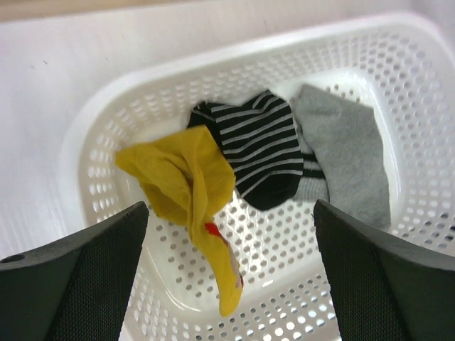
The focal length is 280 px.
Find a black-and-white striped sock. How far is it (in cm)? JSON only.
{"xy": [259, 153], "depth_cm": 26.1}
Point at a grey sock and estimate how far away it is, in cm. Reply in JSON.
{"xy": [345, 160], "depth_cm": 29.6}
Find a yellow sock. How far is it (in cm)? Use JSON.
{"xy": [185, 177], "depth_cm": 20.4}
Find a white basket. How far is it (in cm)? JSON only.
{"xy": [92, 135], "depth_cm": 17.2}
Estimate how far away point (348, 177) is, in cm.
29.5
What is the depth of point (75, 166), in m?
0.163
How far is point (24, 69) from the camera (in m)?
0.230
